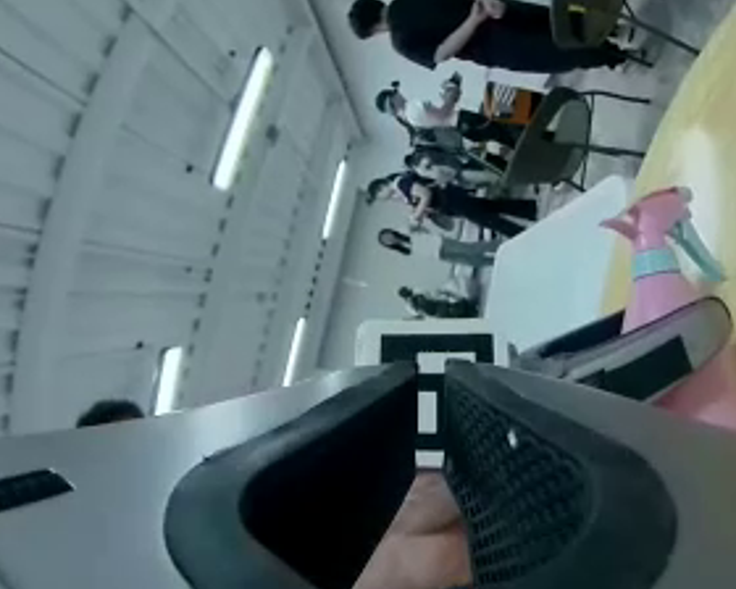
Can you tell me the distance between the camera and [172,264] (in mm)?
2843

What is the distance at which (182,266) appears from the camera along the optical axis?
2.982 m

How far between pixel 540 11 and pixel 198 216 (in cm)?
274.7

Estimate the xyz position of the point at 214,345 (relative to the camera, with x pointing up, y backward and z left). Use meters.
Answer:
(-0.475, -3.476, 1.316)

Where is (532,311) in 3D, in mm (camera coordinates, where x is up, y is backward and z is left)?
(-70, -1204, -507)

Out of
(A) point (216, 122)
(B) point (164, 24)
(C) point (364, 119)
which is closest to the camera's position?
(B) point (164, 24)

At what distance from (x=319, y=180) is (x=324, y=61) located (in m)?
1.259

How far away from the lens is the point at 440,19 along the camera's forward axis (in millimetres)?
1485

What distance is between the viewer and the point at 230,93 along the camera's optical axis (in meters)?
2.743

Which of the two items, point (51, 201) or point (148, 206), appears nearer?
point (51, 201)

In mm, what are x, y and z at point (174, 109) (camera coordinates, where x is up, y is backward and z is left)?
(1122, -2278, 1295)

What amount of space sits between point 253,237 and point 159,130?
1513mm

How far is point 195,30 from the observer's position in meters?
2.130

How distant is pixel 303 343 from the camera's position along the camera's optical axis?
13.540 ft

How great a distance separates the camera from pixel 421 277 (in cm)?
381.7

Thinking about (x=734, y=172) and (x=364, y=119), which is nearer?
(x=734, y=172)

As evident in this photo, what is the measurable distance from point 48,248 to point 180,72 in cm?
133.4

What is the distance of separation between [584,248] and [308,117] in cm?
357.6

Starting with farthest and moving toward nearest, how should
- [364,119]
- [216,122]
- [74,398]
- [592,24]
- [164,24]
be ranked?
[364,119] → [216,122] → [74,398] → [164,24] → [592,24]

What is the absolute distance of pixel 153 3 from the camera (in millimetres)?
1619

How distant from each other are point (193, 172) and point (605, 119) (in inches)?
109.87

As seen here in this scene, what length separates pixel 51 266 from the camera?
1708mm
